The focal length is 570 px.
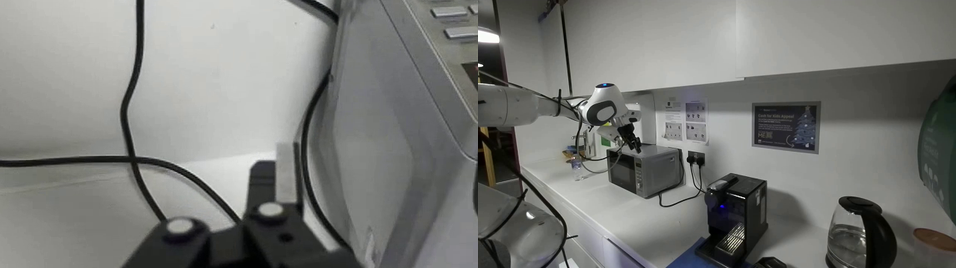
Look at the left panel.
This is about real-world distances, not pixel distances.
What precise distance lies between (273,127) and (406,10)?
11.88 inches

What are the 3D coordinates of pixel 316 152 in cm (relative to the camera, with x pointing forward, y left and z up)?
(65.2, -9.0, -2.1)

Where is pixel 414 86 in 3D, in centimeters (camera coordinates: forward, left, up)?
(36.7, -11.5, 3.2)

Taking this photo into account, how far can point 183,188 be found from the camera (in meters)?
0.657

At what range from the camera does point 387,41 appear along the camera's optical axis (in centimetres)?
40.6

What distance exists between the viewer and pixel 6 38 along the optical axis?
0.505 meters

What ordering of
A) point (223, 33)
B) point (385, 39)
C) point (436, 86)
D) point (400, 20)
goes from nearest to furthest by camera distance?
point (436, 86)
point (400, 20)
point (385, 39)
point (223, 33)

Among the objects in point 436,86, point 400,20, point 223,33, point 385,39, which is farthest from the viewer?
point 223,33

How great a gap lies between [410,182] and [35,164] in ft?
1.315

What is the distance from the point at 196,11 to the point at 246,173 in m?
0.225

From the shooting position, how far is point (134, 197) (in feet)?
2.145

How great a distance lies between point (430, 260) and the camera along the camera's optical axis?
0.395 meters

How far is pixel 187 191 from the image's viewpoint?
65.3 centimetres

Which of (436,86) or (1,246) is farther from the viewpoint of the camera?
(1,246)

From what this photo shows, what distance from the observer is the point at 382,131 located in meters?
0.432

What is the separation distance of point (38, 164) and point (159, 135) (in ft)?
0.418

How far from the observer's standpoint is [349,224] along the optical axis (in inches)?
21.65

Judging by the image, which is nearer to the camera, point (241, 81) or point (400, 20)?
point (400, 20)

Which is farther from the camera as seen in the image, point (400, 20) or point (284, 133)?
point (284, 133)

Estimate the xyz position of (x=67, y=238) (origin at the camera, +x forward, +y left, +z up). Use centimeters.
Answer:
(62.5, 18.1, -11.1)

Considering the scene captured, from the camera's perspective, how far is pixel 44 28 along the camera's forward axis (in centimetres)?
50.3

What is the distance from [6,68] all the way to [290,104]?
0.285 m

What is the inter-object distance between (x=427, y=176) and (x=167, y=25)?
10.77 inches
